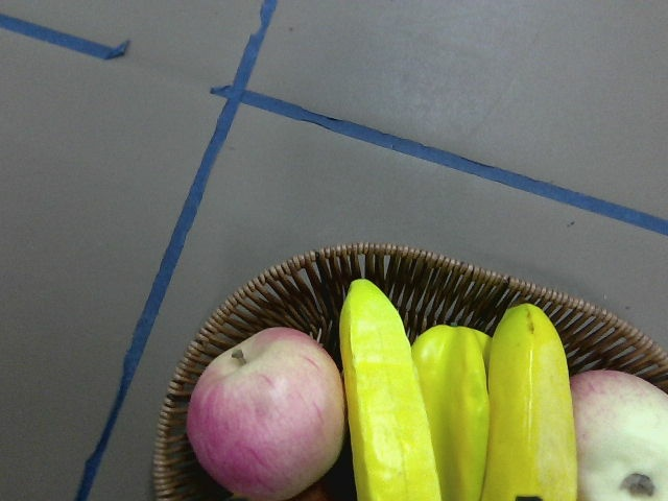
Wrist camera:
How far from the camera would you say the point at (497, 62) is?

336 millimeters

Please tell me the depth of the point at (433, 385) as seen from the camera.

246 millimeters

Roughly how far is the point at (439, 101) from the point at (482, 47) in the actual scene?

51 millimeters

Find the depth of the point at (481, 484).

224 millimeters

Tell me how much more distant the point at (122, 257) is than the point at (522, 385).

90 millimeters

